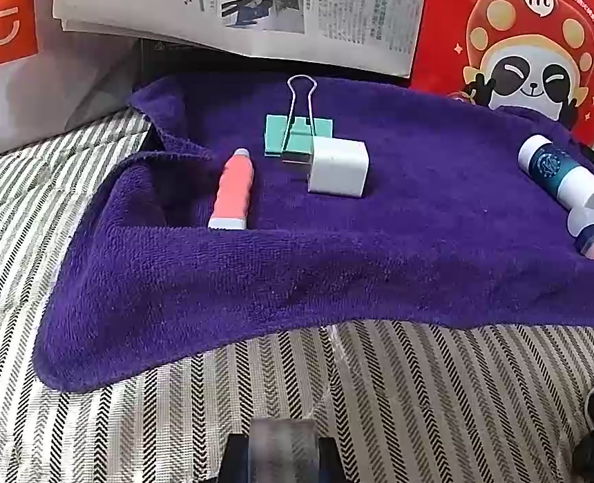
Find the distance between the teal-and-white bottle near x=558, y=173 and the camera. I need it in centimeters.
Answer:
about 27.4 cm
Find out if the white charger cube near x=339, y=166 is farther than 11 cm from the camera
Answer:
yes
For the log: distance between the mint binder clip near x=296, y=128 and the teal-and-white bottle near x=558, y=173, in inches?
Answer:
about 7.6 in
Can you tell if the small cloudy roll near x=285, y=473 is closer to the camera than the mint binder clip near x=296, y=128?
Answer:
yes
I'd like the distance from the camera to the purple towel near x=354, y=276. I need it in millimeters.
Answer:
about 149 mm
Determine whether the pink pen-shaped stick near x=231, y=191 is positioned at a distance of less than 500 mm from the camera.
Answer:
yes
